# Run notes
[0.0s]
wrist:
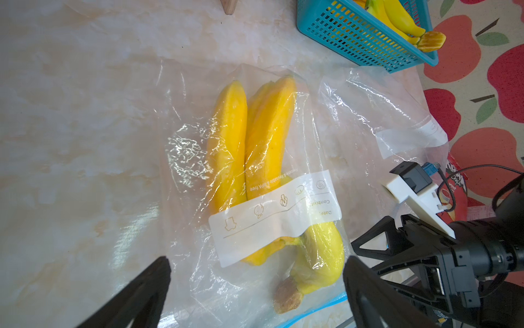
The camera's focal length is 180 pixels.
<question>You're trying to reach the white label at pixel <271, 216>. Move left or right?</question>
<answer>Right</answer>
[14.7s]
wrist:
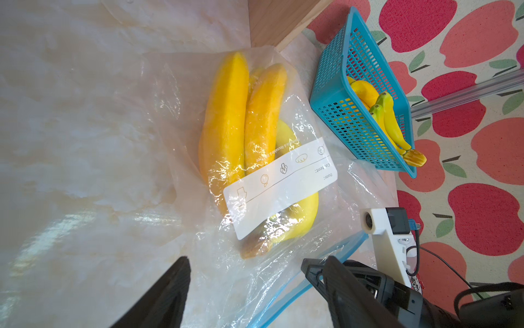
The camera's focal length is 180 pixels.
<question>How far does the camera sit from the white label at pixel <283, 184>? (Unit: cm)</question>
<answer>18.3 centimeters</answer>
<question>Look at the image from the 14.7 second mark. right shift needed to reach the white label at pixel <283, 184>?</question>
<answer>Yes</answer>
